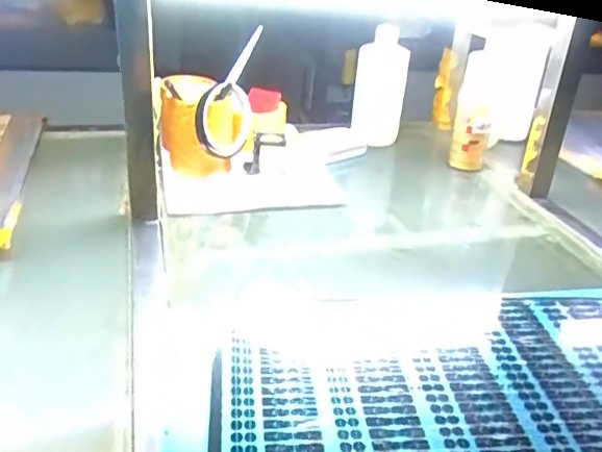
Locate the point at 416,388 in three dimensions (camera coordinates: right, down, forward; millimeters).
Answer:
(86, 122, 449)

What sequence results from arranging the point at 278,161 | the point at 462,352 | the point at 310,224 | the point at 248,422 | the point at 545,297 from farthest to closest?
the point at 278,161 > the point at 310,224 > the point at 545,297 > the point at 462,352 > the point at 248,422

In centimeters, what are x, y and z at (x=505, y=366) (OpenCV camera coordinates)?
(16.5, 11.3, 48.2)

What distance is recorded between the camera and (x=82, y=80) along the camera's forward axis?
5.937 feet

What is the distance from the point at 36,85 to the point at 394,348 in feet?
5.054

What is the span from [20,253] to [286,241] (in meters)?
0.266

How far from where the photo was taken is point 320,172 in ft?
2.530

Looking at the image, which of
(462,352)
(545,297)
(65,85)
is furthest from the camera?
(65,85)

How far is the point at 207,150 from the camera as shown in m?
0.738

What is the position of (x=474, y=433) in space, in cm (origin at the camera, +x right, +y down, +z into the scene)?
(12.1, 14.5, 41.7)

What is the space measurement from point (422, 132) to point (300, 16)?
0.860m

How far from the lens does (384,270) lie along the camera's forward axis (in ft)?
2.211

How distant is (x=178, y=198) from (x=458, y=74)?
439mm

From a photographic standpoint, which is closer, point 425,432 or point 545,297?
point 425,432

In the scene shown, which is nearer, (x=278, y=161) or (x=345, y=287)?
(x=345, y=287)

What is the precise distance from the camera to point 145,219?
0.646 metres

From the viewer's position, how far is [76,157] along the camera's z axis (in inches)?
30.35

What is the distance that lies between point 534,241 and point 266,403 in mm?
402

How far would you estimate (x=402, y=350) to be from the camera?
78.7 centimetres

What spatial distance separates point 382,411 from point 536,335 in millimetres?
177

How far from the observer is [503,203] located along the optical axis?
772 millimetres

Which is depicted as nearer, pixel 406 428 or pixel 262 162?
pixel 406 428

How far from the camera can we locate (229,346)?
0.468m
